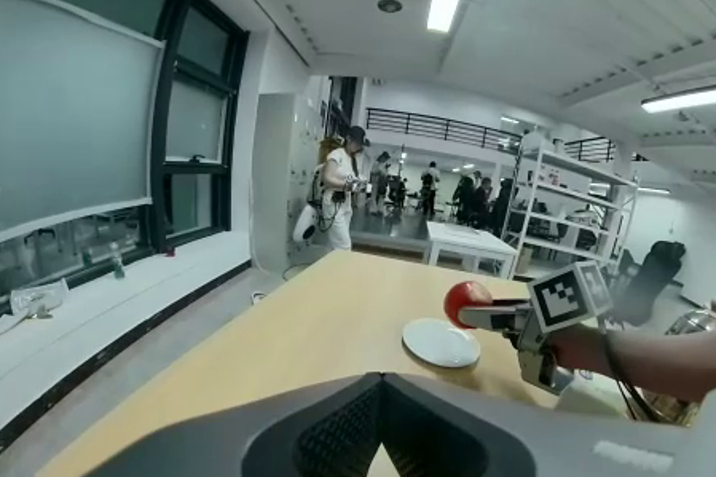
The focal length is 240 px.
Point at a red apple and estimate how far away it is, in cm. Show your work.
Location: (471, 292)
Edge pixels: (452, 320), (479, 283)
Apparent size = sqrt((479 - 452)^2 + (320 - 283)^2) = 46 px
Actual size: about 7.4 cm
Depth = focal length * actual size / apparent size = 240 * 7.4 / 46 = 38.6 cm
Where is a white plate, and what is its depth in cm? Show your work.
Location: (434, 342)
Edge pixels: (405, 327), (476, 360)
Apparent size = sqrt((476 - 405)^2 + (360 - 327)^2) = 78 px
Actual size: about 14.6 cm
Depth = focal length * actual size / apparent size = 240 * 14.6 / 78 = 44.9 cm
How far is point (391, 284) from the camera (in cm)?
69.4
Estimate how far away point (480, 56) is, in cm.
221.7
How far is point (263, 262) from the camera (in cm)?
245.3
